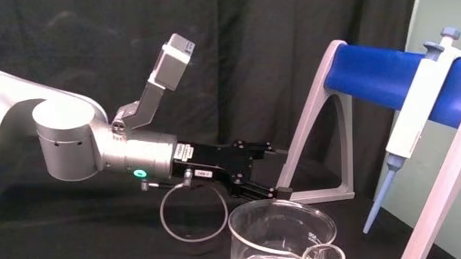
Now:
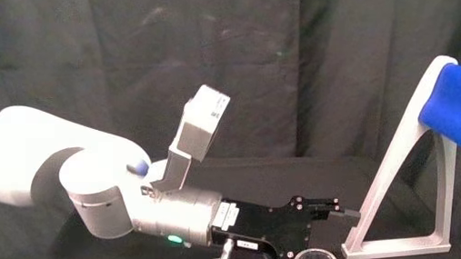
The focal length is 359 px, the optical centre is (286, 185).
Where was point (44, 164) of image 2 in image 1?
[8, 112]
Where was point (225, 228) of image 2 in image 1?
[184, 160]
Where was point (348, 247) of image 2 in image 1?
hidden
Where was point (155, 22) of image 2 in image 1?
[81, 14]
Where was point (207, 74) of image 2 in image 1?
[134, 65]
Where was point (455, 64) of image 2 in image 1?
[345, 44]
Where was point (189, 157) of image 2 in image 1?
[163, 88]
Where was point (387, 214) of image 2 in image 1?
[303, 179]
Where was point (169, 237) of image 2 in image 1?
[135, 172]
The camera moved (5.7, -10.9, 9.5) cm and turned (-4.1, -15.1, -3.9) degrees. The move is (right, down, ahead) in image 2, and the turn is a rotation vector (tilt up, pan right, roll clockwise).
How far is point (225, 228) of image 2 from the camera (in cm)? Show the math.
Same point in image 1: (184, 160)
Lens distortion: small
Corrected for the turn = (184, 160) rotated by (4.1, 15.1, 3.9) degrees = (284, 132)
Disparity in y = 132 - 228 = -96 px
Pixels from centre = 132 - 185 = -53 px
Depth = (focal length * move down - pixels from centre * move ahead) / disparity = (359 * (-10.9) - (-53) * 9.5) / (-96) = (-3913.1 - (-503.5)) / (-96) = -3409.6 / (-96) = 35.5 cm
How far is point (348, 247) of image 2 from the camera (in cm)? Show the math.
Same point in image 1: hidden, so can't triangulate
Depth by eye: about 51.3 cm
